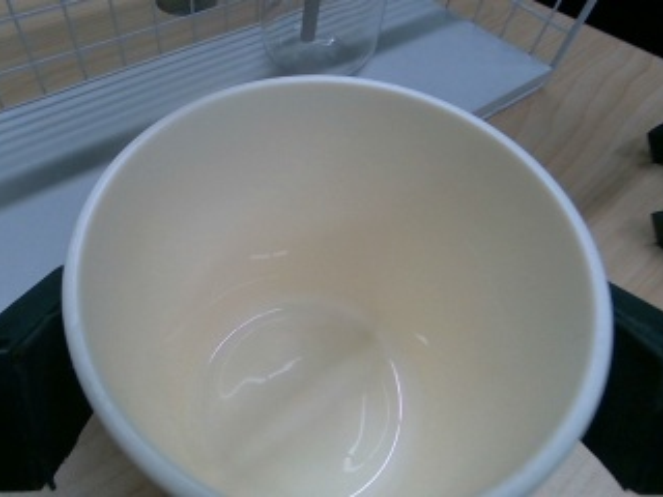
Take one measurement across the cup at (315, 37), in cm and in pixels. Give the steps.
Physical size ≈ 6.7 cm
Edge pixels: (264, 37), (378, 37)
Size in pixels = 378 - 264 = 114 px
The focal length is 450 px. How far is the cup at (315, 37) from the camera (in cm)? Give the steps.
Depth = focal length · physical size / size in pixels = 450 · 6.7 / 114 = 26.4 cm
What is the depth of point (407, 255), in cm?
11.4
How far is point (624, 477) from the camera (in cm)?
6.7
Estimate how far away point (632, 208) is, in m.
0.253
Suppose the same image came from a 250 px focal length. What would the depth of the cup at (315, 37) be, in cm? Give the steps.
Depth = focal length · physical size / size in pixels = 250 · 6.7 / 114 = 14.7 cm
